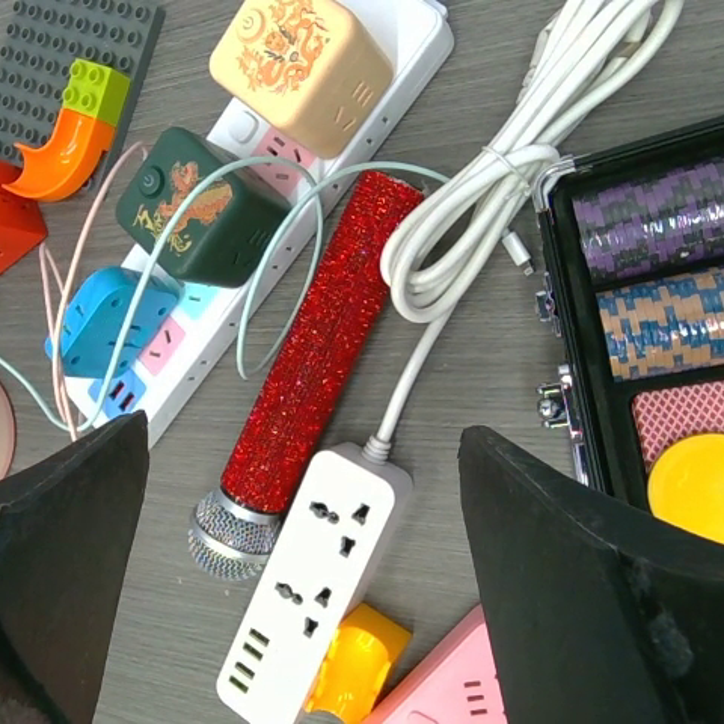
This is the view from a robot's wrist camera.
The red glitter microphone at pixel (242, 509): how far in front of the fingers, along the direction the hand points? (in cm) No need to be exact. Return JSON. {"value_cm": 8}
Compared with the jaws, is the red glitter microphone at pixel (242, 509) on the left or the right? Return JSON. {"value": "left"}
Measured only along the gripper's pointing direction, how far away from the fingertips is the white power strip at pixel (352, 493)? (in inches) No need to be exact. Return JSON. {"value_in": 3}
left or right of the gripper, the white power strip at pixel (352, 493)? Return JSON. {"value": "right"}
